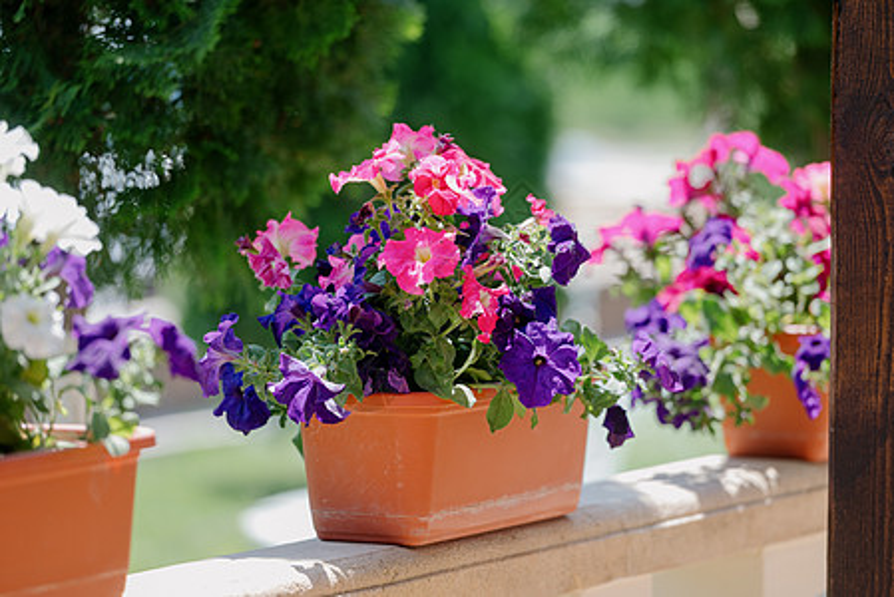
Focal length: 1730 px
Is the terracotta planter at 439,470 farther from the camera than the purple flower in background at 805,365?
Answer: No
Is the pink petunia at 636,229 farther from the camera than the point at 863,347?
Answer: Yes
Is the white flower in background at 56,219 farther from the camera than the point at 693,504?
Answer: No
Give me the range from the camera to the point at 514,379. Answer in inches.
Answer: The camera is 56 in from the point at 514,379.
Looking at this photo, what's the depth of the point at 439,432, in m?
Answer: 1.45 m or so.
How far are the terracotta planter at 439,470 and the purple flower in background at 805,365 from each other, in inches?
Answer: My estimate is 18 in.
